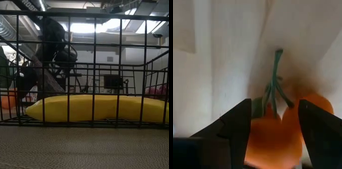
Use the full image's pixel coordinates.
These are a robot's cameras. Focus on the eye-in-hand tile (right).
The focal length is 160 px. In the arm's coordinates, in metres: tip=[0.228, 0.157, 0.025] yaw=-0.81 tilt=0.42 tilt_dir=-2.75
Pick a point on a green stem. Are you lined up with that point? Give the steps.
Green stem: at (273, 81)
Where the gripper would land: (279, 73)
Gap right in the image ≈ -0.005 m
Gap up in the image ≈ -0.006 m
Image right, in the arm's axes = (cos(yaw), sin(yaw)) = (cos(-0.81), sin(-0.81)) = (0.689, -0.724)
Image up, in the arm's axes = (-sin(yaw), cos(yaw)) = (0.724, 0.689)
Move = gap right · image right + gap up · image up = -0.005 · (0.689, -0.724) + (-0.006) · (0.724, 0.689) = (-0.008, -0.001) m
New position = tip + move = (0.228, 0.157) + (-0.008, -0.001) = (0.220, 0.156) m
Distance to move = √((-0.008)² + (-0.001)²) = 0.008 m
Lined up (within 0.02 m)? 0.008 < 0.02, so yes
